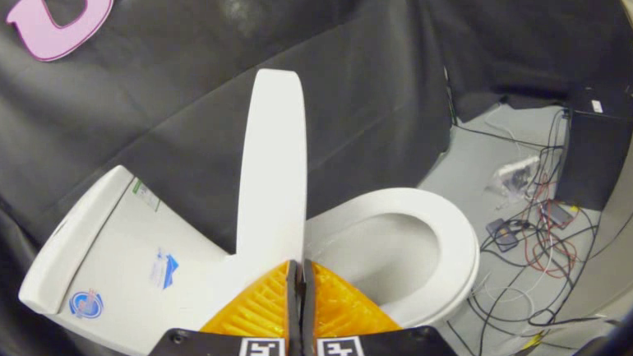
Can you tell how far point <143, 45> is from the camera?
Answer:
17.5 inches.
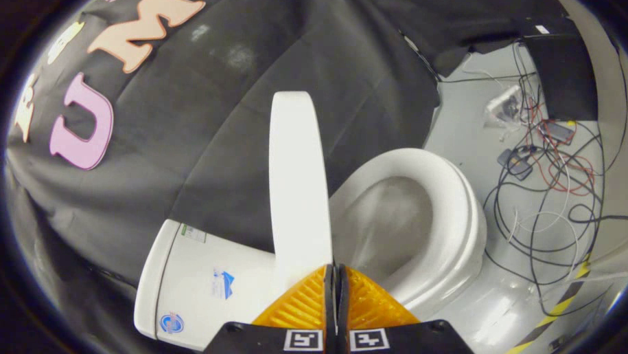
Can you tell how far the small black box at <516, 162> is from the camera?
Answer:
19.2 inches.
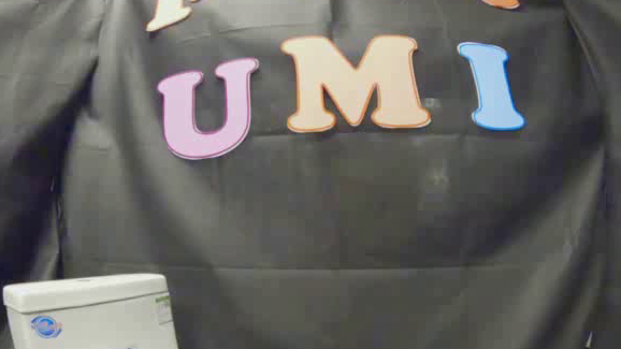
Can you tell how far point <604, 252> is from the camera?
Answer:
30.1 inches.
